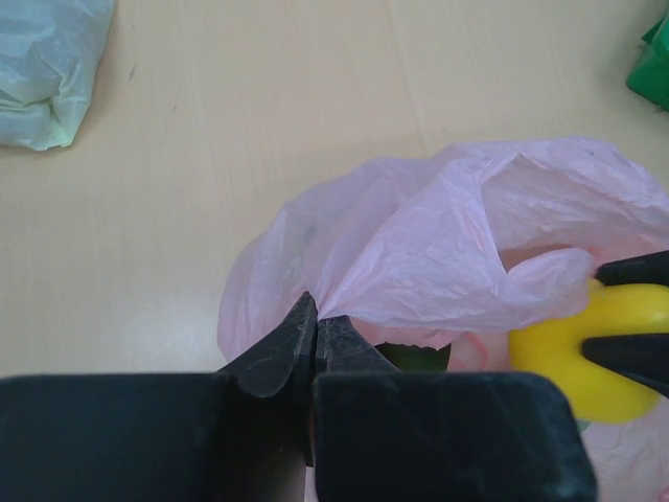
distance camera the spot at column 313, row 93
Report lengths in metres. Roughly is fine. about 0.38 m
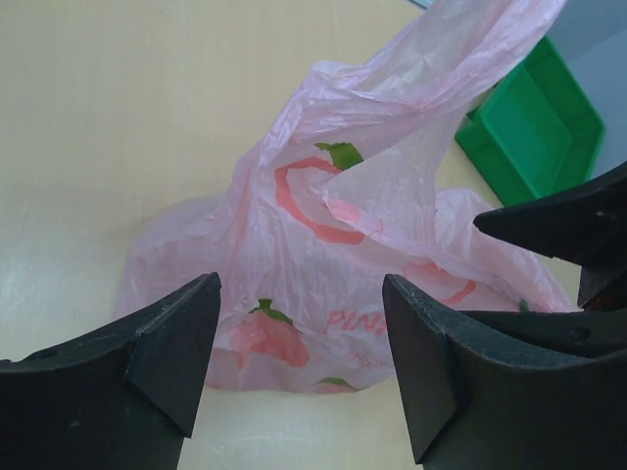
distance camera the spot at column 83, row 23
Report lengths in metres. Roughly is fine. about 0.33 m
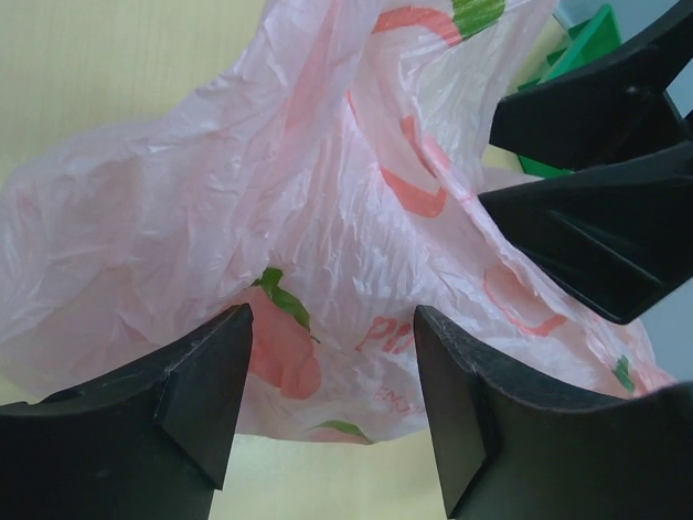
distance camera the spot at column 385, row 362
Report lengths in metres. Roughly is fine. about 0.16 m
